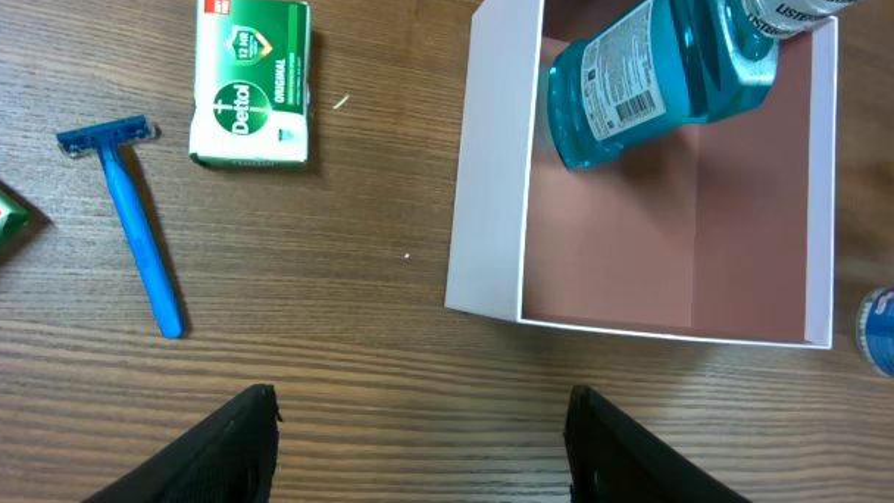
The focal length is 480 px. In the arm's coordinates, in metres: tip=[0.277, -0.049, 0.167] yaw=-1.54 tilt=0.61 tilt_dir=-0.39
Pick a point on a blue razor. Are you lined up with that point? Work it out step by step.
Blue razor: at (102, 137)
Spot straight below the gripper: (332, 327)
Error right in the picture ≈ -0.116 m
Error up in the picture ≈ 0.096 m
Picture right, in the arm's axes = (cos(yaw), sin(yaw)) = (cos(-1.54), sin(-1.54)) = (0.031, -1.000)
Picture up, in the arm's axes = (-sin(yaw), cos(yaw)) = (1.000, 0.031)
Move = error right * picture right + error up * picture up = -0.116 * (0.031, -1.000) + 0.096 * (1.000, 0.031) = (0.092, 0.119) m
Goal = tip + move = (0.277, -0.049) + (0.092, 0.119) = (0.369, 0.070) m
Distance to move = sqrt(0.092^2 + 0.119^2) = 0.150 m
Lined up (within 0.02 m)? 0.150 >= 0.02, so no
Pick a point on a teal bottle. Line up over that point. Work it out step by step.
Teal bottle: at (674, 69)
Spot straight below the gripper: (332, 327)
Error right in the picture ≈ 0.145 m
Error up in the picture ≈ 0.125 m
Picture right, in the arm's axes = (cos(yaw), sin(yaw)) = (cos(-1.54), sin(-1.54)) = (0.031, -1.000)
Picture up, in the arm's axes = (-sin(yaw), cos(yaw)) = (1.000, 0.031)
Move = error right * picture right + error up * picture up = 0.145 * (0.031, -1.000) + 0.125 * (1.000, 0.031) = (0.129, -0.141) m
Goal = tip + move = (0.277, -0.049) + (0.129, -0.141) = (0.406, -0.190) m
Distance to move = sqrt(0.129^2 + (-0.141)^2) = 0.191 m
Lined up to begin with (within 0.02 m)? 0.191 >= 0.02, so no
